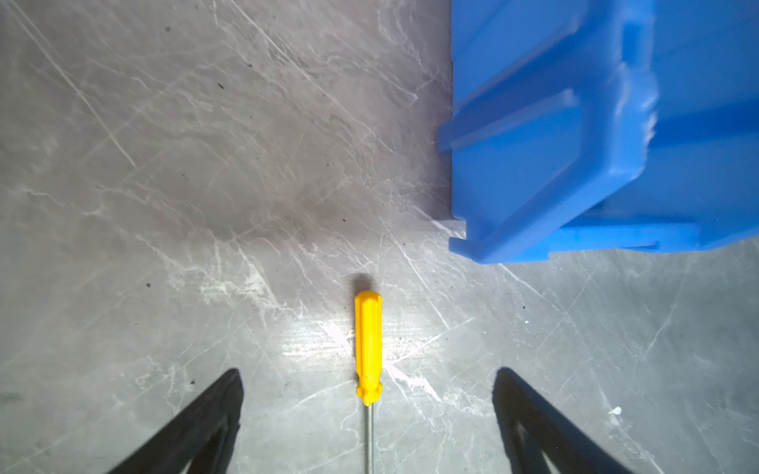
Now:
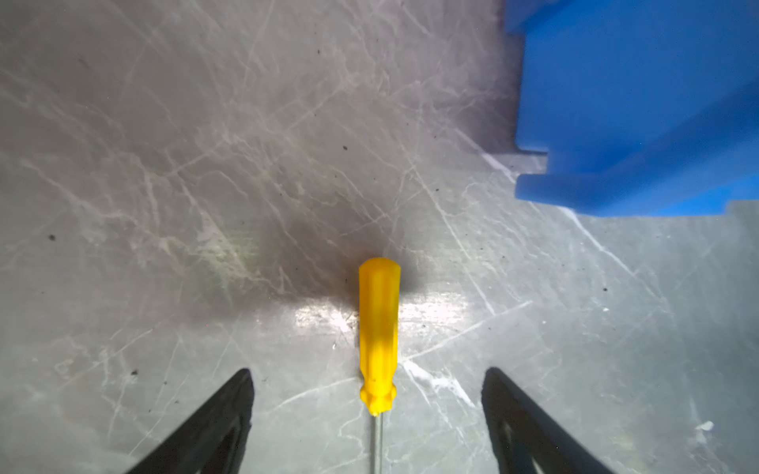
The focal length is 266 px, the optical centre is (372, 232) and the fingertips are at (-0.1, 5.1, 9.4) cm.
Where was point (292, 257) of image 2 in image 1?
[309, 292]
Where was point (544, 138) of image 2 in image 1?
[463, 214]
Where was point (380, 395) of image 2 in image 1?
[370, 389]
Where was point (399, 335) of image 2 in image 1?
[383, 345]
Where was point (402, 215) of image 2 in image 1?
[382, 262]
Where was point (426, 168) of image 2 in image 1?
[396, 231]
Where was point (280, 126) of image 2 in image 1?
[303, 209]
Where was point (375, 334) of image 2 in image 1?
[366, 342]
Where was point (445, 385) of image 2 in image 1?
[418, 384]
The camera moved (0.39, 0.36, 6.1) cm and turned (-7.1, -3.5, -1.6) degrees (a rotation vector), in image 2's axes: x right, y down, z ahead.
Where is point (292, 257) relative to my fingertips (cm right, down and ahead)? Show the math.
Same point in image 1: (309, 292)
Lens distortion: small
Corrected for the turn = (309, 292) rotated by (7.1, 3.5, 1.6) degrees = (326, 256)
Parallax in x = 326 - 292 = 34 px
Pixels from centre = 326 - 372 = -46 px
Depth = (focal length * move right - pixels from centre * move ahead) / parallax = (266 * 0.39 - (-46) * 6.1) / 34 = (103.74 - (-280.6)) / 34 = 384.34 / 34 = 11.3 cm
Right of the camera = (x - centre x) * depth / focal length = (292 - 372) * 11.3 / 266 = -3.4 cm
Down from the camera = (y - centre y) * depth / focal length = (257 - 232) * 11.3 / 266 = 1.1 cm
From the fingertips = (right, down, depth) - fingertips = (-3.4, 1.1, 11.3) - (-0.1, 5.1, 9.4) = (-3.3, -4.0, 1.9) cm
Between the fingers? no
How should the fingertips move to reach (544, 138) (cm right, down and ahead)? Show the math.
Same point in image 1: (463, 214)
Lens distortion: small
Corrected for the turn = (463, 214) rotated by (7.1, 3.5, 1.6) degrees = (484, 183)
Parallax in x = 484 - 544 = -60 px
Pixels from centre = 484 - 372 = 112 px
Depth = (focal length * move right - pixels from centre * move ahead) / parallax = (266 * 0.39 - 112 * 6.1) / (-60) = (103.74 - 683.2) / (-60) = -579.46 / (-60) = 9.7 cm
Right of the camera: about 6.2 cm
Down from the camera: about -3.2 cm
From the fingertips = (right, down, depth) - fingertips = (6.2, -3.2, 9.7) - (-0.1, 5.1, 9.4) = (6.3, -8.3, 0.3) cm
Between the fingers? no
